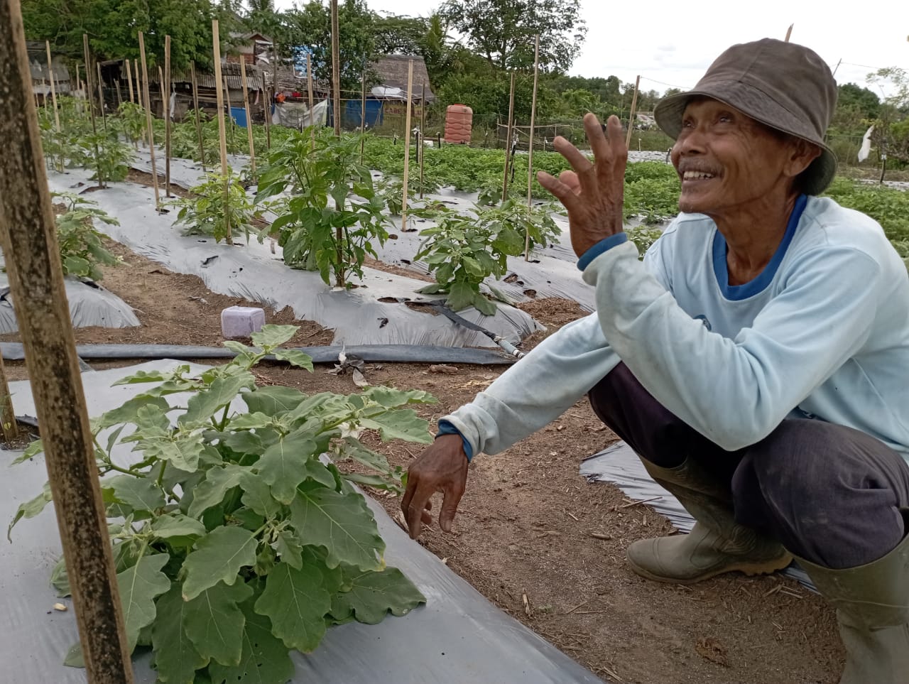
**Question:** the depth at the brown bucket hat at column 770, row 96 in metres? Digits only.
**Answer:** 1.7

